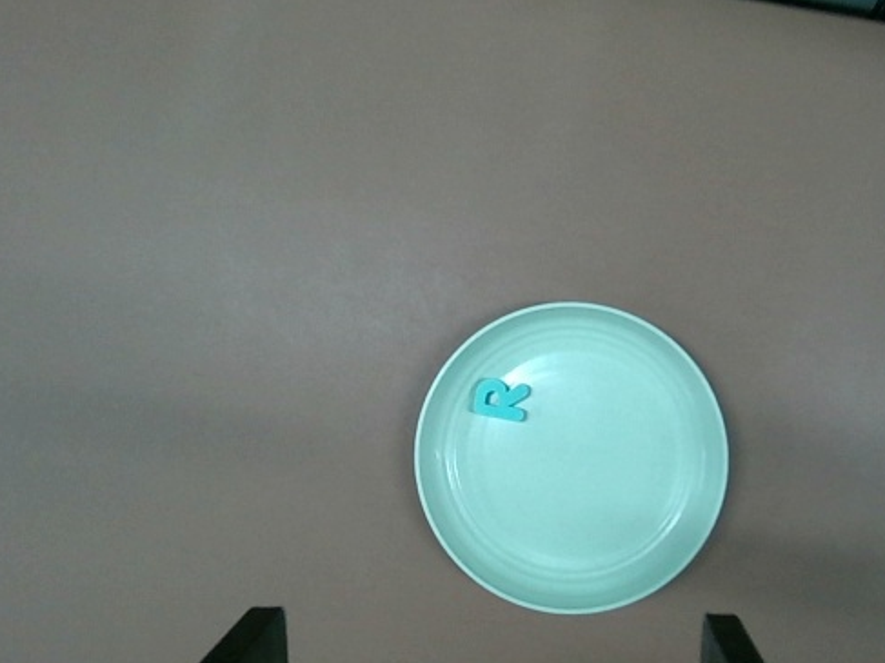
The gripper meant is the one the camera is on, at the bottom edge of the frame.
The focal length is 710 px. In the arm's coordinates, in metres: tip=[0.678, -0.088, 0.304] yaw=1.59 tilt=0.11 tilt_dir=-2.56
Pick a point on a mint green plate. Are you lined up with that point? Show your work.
Mint green plate: at (573, 447)
Going straight down, the gripper lands at: (554, 478)
Gap right in the image ≈ 0.013 m
Gap up in the image ≈ 0.021 m
Image right, in the arm's axes = (cos(yaw), sin(yaw)) = (cos(1.59), sin(1.59)) = (-0.019, 1.000)
Image up, in the arm's axes = (-sin(yaw), cos(yaw)) = (-1.000, -0.019)
Move = gap right × image right + gap up × image up = 0.013 × (-0.019, 1.000) + 0.021 × (-1.000, -0.019) = (-0.021, 0.013) m
Goal = tip + move = (0.678, -0.088) + (-0.021, 0.013) = (0.657, -0.075) m
Length of the move = √((-0.021)² + 0.013²) = 0.025 m
Lined up (within 0.02 m)? 0.025 ≥ 0.02, so no
